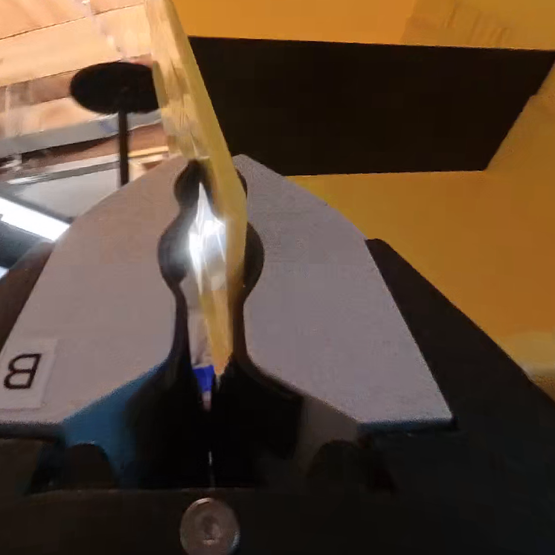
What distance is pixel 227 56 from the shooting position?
0.636 ft

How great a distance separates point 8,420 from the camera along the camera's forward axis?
6.4 centimetres

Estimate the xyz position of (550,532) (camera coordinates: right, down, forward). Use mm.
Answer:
(28, 26, 62)

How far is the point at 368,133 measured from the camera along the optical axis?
0.25 meters

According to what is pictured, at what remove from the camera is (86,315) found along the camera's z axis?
0.08m

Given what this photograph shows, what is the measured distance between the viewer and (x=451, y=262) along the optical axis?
237mm

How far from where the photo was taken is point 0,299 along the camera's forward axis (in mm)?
78

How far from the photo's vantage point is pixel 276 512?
0.184 feet

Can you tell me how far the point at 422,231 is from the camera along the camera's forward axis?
24.6 cm

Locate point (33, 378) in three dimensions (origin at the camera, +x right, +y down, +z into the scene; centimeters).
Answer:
(-3.5, 1.4, 6.8)

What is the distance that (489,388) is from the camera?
0.08 meters
